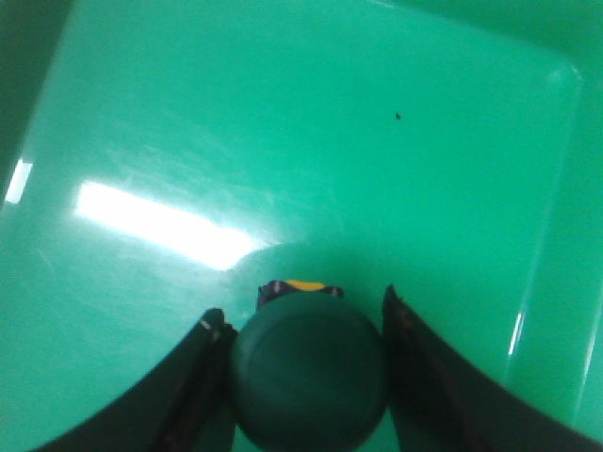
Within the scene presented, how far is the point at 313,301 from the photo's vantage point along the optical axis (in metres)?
0.10

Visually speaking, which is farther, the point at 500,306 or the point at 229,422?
the point at 500,306

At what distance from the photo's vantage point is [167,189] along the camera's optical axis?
192 mm

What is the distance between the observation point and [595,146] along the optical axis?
18.5cm

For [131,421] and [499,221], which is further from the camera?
[499,221]

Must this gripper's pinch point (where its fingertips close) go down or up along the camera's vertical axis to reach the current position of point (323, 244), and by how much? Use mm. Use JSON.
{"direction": "up", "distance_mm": 20}

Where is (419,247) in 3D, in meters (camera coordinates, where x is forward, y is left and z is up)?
(0.193, -0.050, -0.013)

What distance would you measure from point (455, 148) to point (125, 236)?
5.60 inches

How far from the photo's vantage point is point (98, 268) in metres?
0.19

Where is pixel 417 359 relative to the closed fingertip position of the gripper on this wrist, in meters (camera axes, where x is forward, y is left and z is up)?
(-0.031, -0.019, 0.006)

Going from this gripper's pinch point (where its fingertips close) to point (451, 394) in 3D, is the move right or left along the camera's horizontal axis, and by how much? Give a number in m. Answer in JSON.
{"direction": "right", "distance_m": 0.020}

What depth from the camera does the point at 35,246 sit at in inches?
7.37

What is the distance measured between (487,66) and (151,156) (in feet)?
0.49

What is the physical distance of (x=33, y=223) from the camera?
18.8 cm

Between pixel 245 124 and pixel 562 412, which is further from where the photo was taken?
pixel 245 124

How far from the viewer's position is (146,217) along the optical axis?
190 millimetres

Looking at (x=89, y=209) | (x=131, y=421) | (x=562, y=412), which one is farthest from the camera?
(x=89, y=209)

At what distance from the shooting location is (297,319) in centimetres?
9.3

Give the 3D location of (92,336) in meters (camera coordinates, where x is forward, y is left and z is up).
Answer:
(0.184, 0.081, -0.048)

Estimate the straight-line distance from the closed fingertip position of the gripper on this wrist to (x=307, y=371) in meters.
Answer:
0.03

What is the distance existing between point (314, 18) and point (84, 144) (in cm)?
11.1

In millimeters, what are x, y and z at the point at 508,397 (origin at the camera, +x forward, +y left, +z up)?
(70, -31, -27)

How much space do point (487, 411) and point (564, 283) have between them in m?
0.13

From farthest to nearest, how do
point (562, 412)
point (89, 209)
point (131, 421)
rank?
1. point (89, 209)
2. point (562, 412)
3. point (131, 421)

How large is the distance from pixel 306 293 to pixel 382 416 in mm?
36

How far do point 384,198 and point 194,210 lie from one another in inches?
3.12

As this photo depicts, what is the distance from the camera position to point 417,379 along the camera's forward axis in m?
0.08
